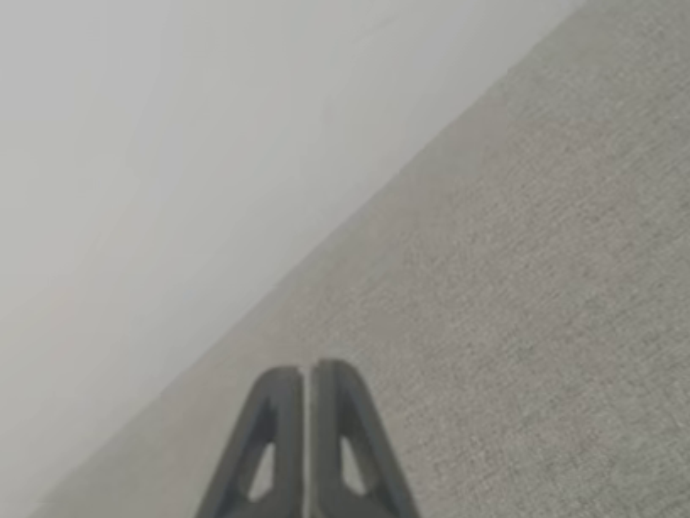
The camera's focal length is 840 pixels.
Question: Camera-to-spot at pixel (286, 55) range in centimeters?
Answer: approx. 53.9 centimetres

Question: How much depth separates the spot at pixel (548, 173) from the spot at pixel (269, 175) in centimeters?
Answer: approx. 23.3 centimetres

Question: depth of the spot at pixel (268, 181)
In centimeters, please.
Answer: approx. 56.6 centimetres

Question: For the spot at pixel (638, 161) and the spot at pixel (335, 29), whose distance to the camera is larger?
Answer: the spot at pixel (335, 29)

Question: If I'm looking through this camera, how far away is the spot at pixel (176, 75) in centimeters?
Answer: approx. 52.7 centimetres

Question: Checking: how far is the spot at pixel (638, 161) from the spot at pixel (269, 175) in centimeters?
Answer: approx. 31.2 centimetres

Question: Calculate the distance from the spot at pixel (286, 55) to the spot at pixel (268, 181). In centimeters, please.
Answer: approx. 8.6 centimetres

